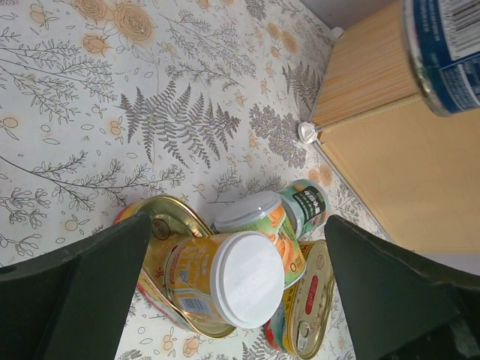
Q: Does the gold oval tin at column 174, row 219 need to move down or up in the image so that it reaches the white lid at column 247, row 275?
A: down
Q: If the gripper moves to the left, does it get farther from the gold oval tin at column 174, row 219?
A: No.
Q: Someone wants to drag the white lid to the gold oval tin at column 174, row 219. Do they drag it right or left in the picture?
A: left
Q: The gold oval tin at column 174, row 219 remains still. In the picture, must the small pale-lidded yellow can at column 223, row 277 travel down or up to get to it?
A: up
